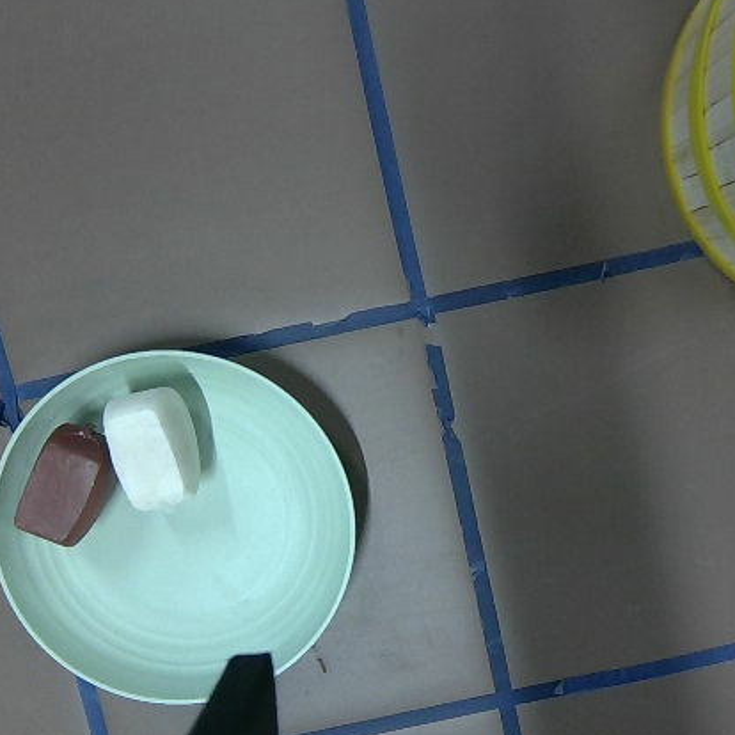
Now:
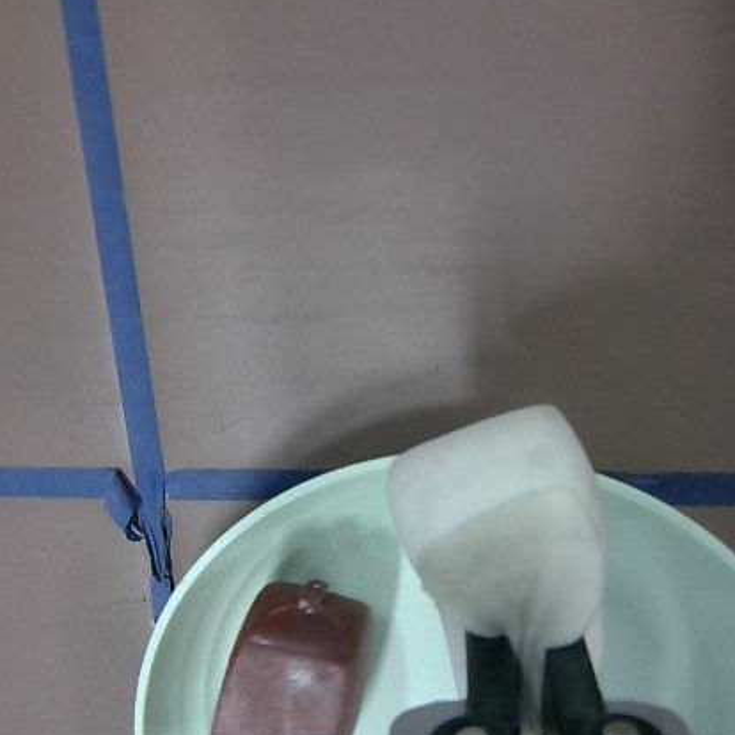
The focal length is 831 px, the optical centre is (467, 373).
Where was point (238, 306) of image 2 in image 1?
[41, 288]
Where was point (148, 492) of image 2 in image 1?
[7, 399]
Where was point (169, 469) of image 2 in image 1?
[18, 384]
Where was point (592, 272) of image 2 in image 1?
[208, 237]
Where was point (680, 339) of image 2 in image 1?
[258, 261]
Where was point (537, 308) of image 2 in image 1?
[187, 259]
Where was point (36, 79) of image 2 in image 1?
out of view
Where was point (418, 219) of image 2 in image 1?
[120, 227]
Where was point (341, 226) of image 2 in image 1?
[85, 238]
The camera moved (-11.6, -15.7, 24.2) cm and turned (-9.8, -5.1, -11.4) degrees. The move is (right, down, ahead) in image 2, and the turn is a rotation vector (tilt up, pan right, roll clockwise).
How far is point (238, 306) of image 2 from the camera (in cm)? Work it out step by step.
In image 1: (41, 288)
Lens distortion: small
Without the rotation = (41, 288) rotated by (9.8, 5.1, 11.4) degrees = (154, 71)
Shift in y = 71 - 306 = -235 px
Pixels from centre = 71 - 373 = -302 px
Depth = (focal length * move down - pixels from centre * move ahead) / shift = (831 * (-15.7) - (-302) * 24.2) / (-235) = (-13046.7 - (-7308.4)) / (-235) = -5738.3 / (-235) = 24.4 cm
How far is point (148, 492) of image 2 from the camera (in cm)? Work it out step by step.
In image 1: (7, 399)
Lens distortion: small
Without the rotation = (7, 399) rotated by (9.8, 5.1, 11.4) degrees = (109, 176)
Shift in y = 176 - 492 = -316 px
Pixels from centre = 176 - 373 = -197 px
Depth = (focal length * move down - pixels from centre * move ahead) / shift = (831 * (-15.7) - (-197) * 24.2) / (-316) = (-13046.7 - (-4767.4)) / (-316) = -8279.3 / (-316) = 26.2 cm
